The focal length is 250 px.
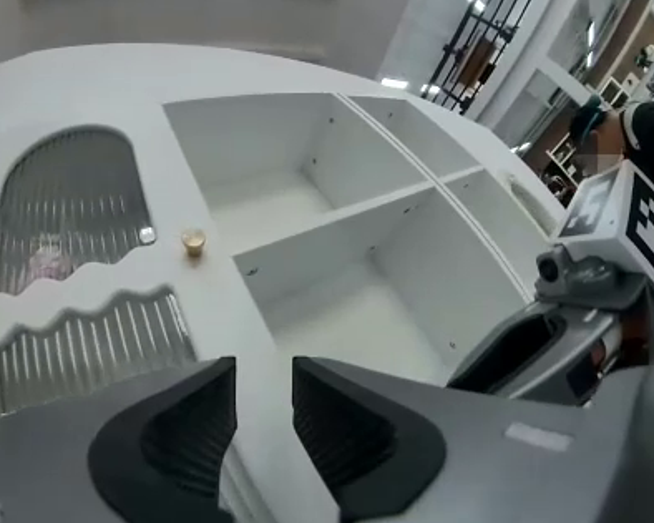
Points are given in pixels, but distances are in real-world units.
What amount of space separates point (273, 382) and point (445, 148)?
72.2 centimetres

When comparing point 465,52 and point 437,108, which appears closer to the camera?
point 437,108

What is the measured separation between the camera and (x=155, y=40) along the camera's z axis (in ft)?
7.600

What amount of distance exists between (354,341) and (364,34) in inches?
216.66

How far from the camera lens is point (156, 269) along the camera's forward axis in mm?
172

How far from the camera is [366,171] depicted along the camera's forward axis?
540mm

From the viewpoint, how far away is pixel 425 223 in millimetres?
482

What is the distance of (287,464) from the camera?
148 mm

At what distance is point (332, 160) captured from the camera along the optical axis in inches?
23.70

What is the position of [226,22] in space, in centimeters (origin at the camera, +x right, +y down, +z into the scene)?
(-135.6, -381.8, 273.8)

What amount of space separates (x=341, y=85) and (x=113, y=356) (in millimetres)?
1525

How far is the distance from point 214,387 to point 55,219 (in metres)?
0.250

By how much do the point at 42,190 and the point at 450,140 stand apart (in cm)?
84.5

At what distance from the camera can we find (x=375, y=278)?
591 millimetres

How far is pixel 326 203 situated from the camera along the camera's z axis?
2.144ft

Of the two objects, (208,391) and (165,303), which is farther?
(165,303)

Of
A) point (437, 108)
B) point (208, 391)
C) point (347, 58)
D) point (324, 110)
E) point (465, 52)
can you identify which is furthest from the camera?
point (347, 58)

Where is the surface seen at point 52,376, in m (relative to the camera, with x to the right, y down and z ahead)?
(-0.189, 0.092, 0.105)

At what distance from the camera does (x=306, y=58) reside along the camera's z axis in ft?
13.505

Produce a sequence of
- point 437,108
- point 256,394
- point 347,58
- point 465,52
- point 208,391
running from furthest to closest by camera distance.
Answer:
point 347,58 → point 465,52 → point 437,108 → point 256,394 → point 208,391

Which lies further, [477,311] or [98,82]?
[98,82]

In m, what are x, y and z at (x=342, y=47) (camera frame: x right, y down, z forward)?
(0.543, -4.161, 4.039)

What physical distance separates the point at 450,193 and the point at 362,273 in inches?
9.77
